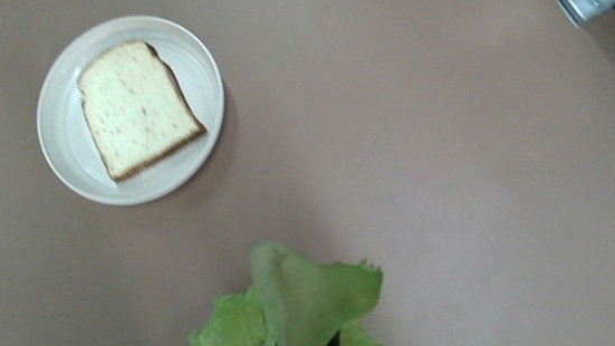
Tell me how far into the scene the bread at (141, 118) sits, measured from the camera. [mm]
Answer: 440 mm
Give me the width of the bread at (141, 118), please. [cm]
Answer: 10 cm
